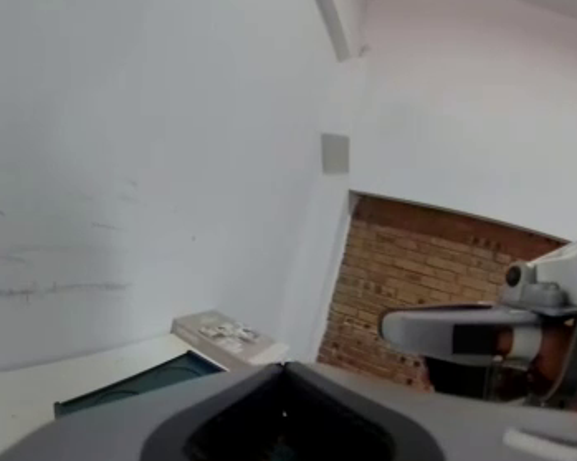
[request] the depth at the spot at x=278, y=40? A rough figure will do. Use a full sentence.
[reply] The z-distance from the camera to the spot at x=278, y=40 is 29 inches.
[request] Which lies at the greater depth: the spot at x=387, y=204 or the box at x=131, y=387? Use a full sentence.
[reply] Between the spot at x=387, y=204 and the box at x=131, y=387, the more distant from the lens is the spot at x=387, y=204.
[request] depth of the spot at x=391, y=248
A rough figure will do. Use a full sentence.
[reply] Looking through the camera, the spot at x=391, y=248 is about 55 inches away.
